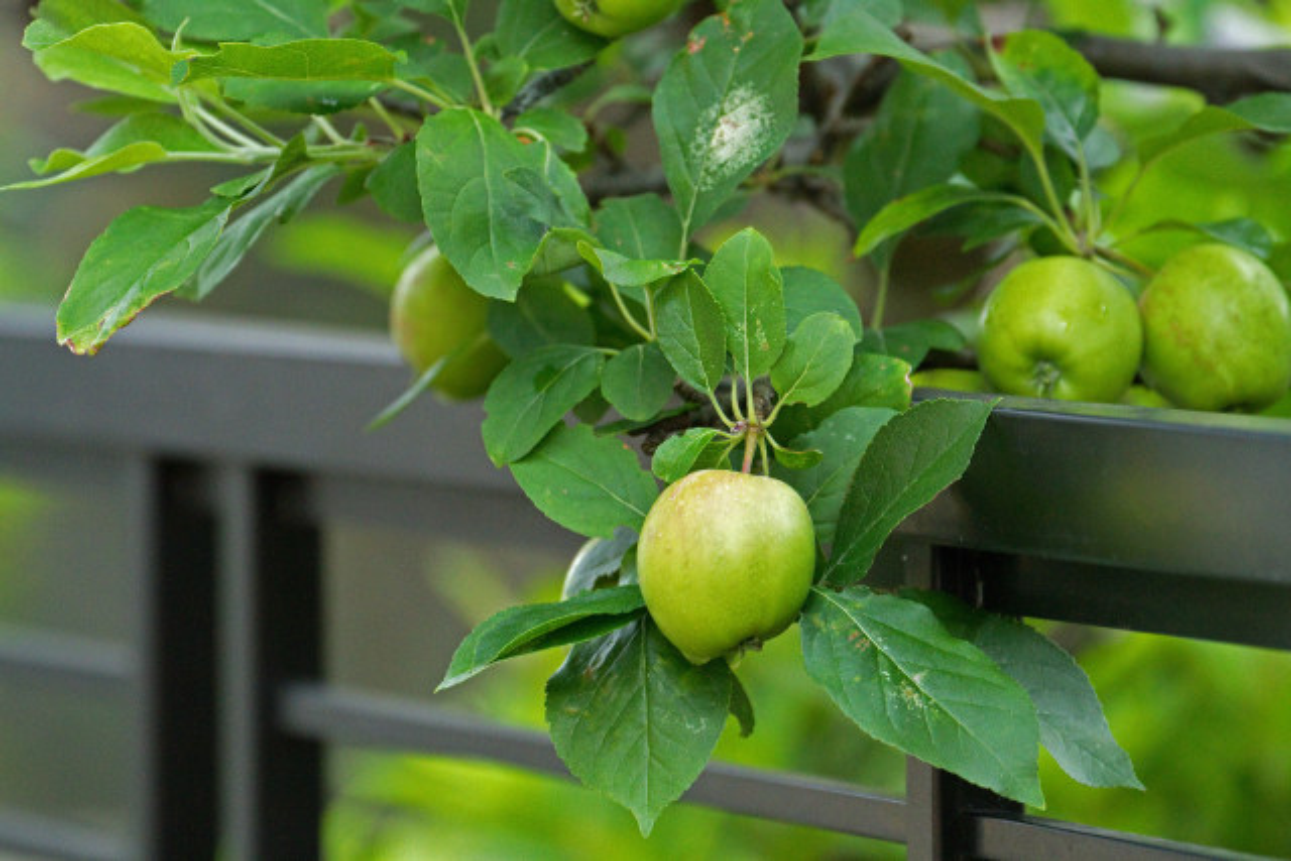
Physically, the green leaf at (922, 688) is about 9.3 centimetres in length.
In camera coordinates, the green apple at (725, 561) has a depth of 72.5 centimetres.
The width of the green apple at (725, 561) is 6.0 centimetres.
